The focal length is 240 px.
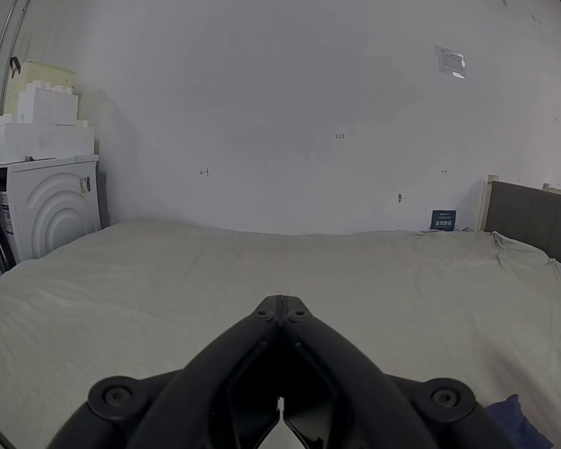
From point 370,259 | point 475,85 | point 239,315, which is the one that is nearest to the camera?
point 239,315

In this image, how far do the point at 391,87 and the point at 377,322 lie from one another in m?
1.050

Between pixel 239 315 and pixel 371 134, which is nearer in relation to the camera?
pixel 239 315

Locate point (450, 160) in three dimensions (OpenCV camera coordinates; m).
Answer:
(0.923, -0.320, 1.047)

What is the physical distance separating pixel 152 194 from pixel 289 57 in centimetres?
96.5

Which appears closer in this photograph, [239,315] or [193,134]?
[239,315]

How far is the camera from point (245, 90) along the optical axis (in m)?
0.975

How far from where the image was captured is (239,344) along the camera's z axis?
77 mm

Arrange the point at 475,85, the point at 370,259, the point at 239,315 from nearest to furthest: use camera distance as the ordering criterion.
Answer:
1. the point at 239,315
2. the point at 370,259
3. the point at 475,85

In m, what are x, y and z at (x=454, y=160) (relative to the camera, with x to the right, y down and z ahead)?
(0.955, -0.317, 1.047)

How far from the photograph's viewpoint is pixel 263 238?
102.4 cm

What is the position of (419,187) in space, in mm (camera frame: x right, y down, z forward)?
(722, -174, 1093)

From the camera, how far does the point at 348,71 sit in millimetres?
938

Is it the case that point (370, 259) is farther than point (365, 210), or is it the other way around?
point (365, 210)

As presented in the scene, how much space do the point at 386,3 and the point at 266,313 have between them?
1497mm

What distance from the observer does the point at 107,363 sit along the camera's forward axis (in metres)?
0.309

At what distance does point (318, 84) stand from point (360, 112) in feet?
0.784

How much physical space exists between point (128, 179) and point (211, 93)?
642 millimetres

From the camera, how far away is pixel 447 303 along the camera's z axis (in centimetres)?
51.7

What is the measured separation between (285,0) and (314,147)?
79.0 cm

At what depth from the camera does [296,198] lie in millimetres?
1115

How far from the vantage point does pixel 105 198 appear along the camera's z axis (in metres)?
1.141

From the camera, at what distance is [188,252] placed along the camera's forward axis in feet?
2.627
